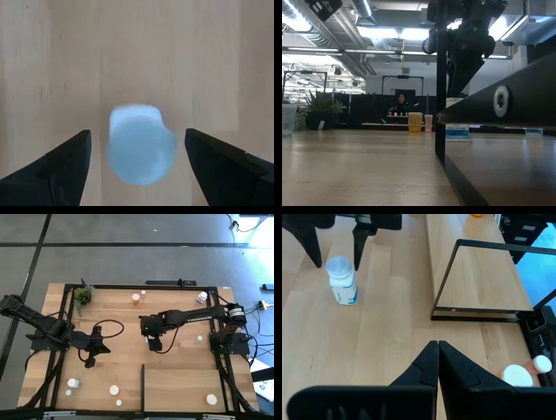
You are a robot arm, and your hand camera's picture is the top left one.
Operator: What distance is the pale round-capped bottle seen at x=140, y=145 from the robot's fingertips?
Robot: 0.4 centimetres.
